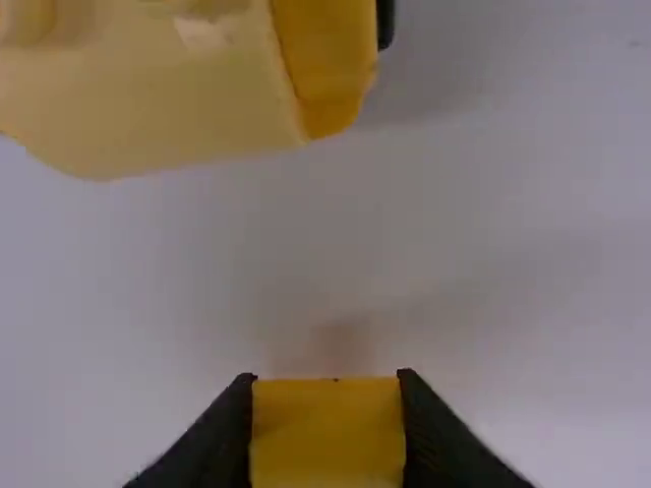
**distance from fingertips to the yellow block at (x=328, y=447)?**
approximately 1.8 cm

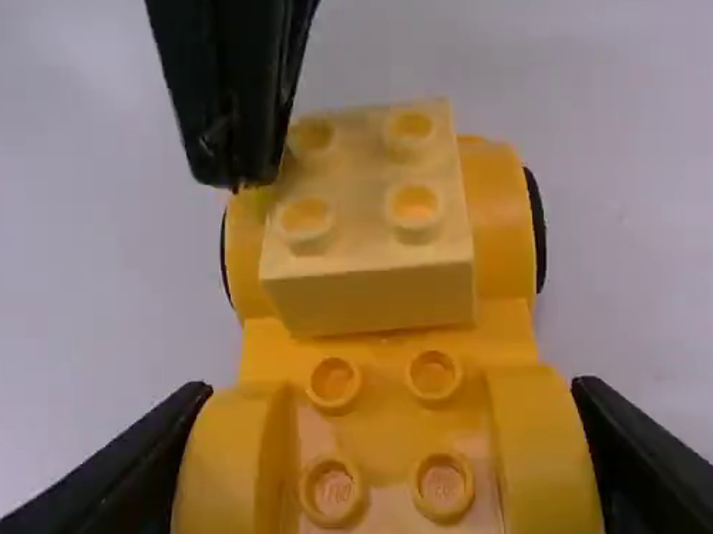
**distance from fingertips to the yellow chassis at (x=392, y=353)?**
approximately 1.0 cm

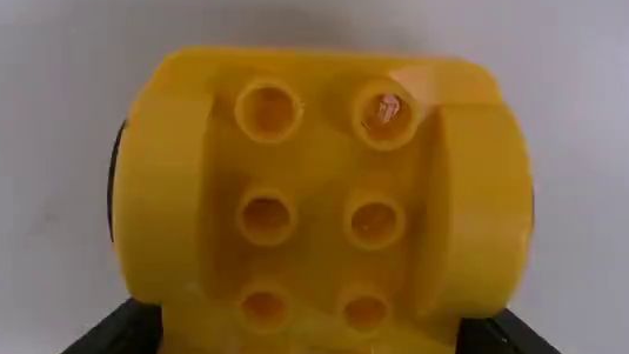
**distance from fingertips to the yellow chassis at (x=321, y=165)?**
approximately 4.2 cm

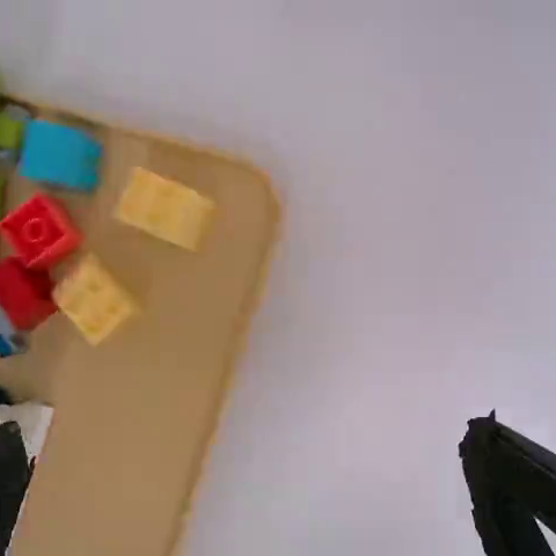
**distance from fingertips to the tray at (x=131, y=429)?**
approximately 19.3 cm

